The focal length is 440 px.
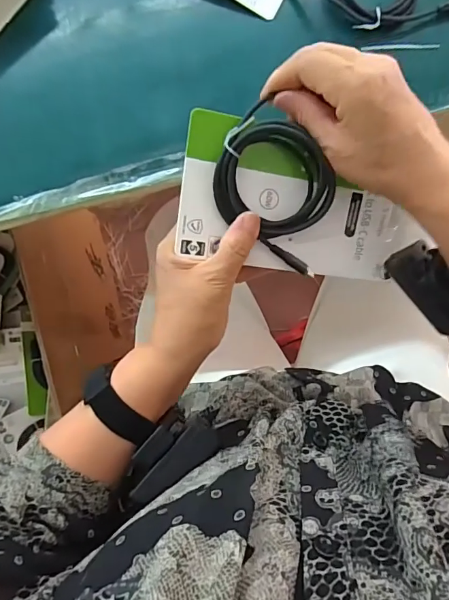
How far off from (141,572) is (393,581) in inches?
4.54

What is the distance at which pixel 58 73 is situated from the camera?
1.312 feet

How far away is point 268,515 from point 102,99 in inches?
14.05

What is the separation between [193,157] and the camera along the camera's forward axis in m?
0.304

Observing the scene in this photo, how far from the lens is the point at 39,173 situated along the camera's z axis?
39.3 centimetres

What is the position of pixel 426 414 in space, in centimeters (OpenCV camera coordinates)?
(19.9, 11.2, 41.8)

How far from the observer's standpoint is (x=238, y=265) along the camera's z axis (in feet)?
1.012

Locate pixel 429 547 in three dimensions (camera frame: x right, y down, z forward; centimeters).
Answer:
(9.0, 10.9, 18.6)

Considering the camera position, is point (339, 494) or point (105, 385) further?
point (105, 385)

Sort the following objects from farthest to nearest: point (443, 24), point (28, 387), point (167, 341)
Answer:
point (28, 387), point (443, 24), point (167, 341)

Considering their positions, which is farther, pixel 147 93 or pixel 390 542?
pixel 147 93

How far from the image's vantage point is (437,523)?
0.692ft

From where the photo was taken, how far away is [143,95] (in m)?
0.394

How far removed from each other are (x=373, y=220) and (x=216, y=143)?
0.134 metres

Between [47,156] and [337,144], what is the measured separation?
25.4 cm

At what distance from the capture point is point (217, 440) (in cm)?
33.8

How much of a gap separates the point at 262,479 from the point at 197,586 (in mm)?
79

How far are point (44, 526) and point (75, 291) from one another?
526 millimetres

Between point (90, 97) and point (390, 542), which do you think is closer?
point (390, 542)

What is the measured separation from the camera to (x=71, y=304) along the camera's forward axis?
2.499 feet

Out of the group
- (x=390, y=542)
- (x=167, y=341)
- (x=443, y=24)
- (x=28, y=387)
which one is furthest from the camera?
(x=28, y=387)

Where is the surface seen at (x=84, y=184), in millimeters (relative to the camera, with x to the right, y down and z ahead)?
(-117, -98, 386)

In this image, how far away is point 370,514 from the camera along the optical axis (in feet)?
0.742
